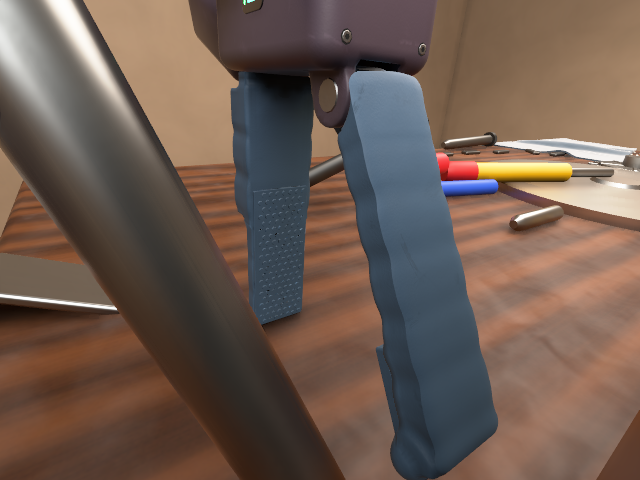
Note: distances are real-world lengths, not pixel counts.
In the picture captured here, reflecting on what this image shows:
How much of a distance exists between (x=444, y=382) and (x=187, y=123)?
2.37 meters

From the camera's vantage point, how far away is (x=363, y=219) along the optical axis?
11.3cm

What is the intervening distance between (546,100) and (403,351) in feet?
10.83

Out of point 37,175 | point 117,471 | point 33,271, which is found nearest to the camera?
point 37,175

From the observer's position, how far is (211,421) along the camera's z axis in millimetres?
84

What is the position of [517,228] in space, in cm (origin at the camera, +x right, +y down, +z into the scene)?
(23.1, -1.3, 40.4)

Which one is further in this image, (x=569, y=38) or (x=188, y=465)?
(x=569, y=38)

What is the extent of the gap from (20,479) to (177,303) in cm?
13.3

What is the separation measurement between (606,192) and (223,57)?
0.62m

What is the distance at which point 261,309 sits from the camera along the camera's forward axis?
21.9cm

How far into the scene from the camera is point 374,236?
110 millimetres

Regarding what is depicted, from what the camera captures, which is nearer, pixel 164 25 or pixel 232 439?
pixel 232 439

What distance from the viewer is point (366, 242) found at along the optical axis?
0.11 m

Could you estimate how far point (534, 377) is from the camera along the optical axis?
198 mm

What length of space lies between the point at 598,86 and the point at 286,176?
3.13 m

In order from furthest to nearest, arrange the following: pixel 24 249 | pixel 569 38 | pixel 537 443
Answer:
pixel 569 38 → pixel 24 249 → pixel 537 443

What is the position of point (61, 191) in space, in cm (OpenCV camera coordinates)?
(-4.7, -0.9, 6.2)

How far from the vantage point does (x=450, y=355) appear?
0.11 m

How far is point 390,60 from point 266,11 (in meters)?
0.05

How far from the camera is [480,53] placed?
9.976 feet

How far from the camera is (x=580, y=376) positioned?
0.660 ft

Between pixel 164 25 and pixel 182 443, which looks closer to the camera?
pixel 182 443

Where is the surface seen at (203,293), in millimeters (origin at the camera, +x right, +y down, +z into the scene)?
(-25, 12, 75)
